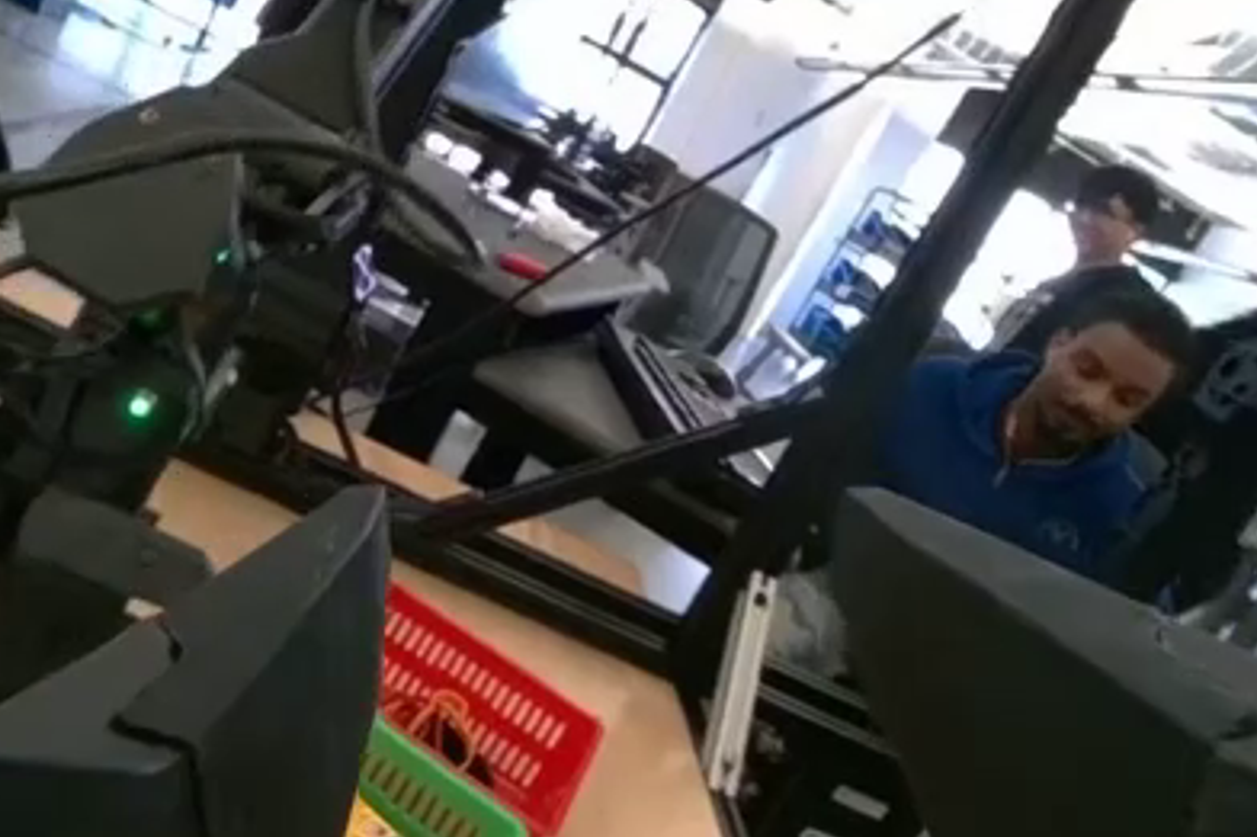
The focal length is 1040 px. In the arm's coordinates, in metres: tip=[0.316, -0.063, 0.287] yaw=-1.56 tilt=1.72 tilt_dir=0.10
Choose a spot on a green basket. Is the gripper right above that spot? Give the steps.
Green basket: pixel (444, 816)
Going straight down, the gripper lands: below the picture
Error right in the picture ≈ 0.073 m
Error up in the picture ≈ 0.289 m
Picture right, in the arm's axes = (cos(yaw), sin(yaw)) = (cos(-1.56), sin(-1.56)) = (0.011, -1.000)
Picture up, in the arm's axes = (-sin(yaw), cos(yaw)) = (1.000, 0.011)
Move = error right × picture right + error up × picture up = 0.073 × (0.011, -1.000) + 0.289 × (1.000, 0.011) = (0.290, -0.070) m
Target = tip + move = (0.316, -0.063) + (0.290, -0.070) = (0.606, -0.133) m
Distance to move = √(0.290² + (-0.070)²) = 0.298 m
Lined up (within 0.02 m)? 0.298 ≥ 0.02, so no
